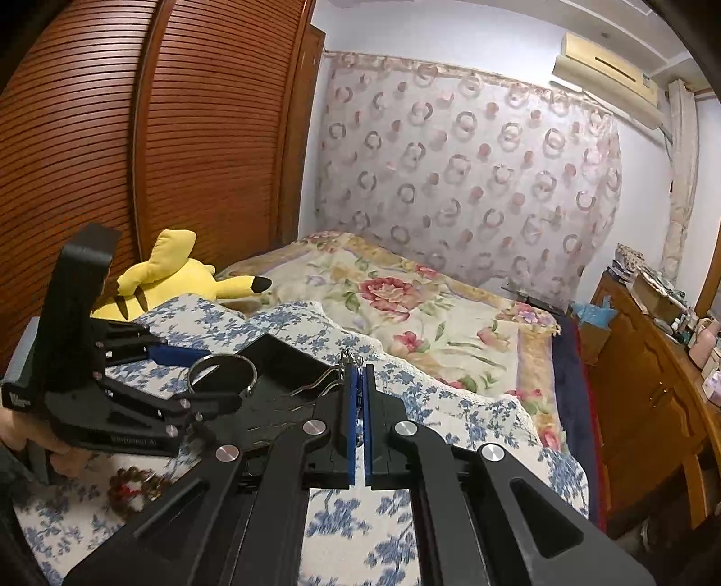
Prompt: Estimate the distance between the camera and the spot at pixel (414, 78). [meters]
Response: ~1.47 metres

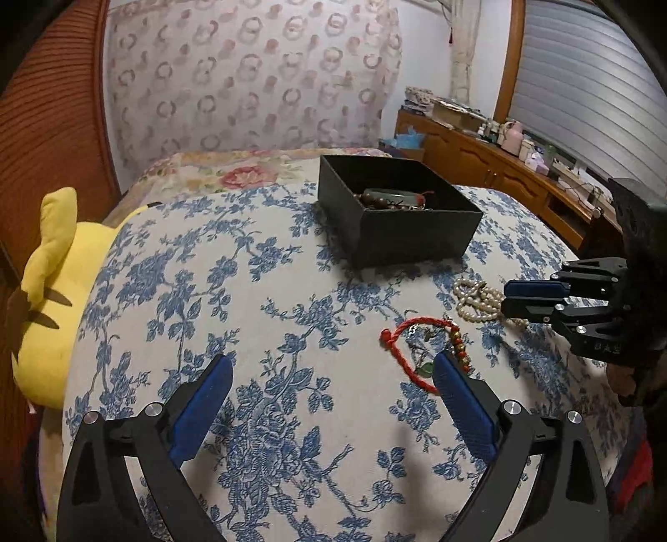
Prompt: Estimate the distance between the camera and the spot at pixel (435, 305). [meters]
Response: ~0.20 metres

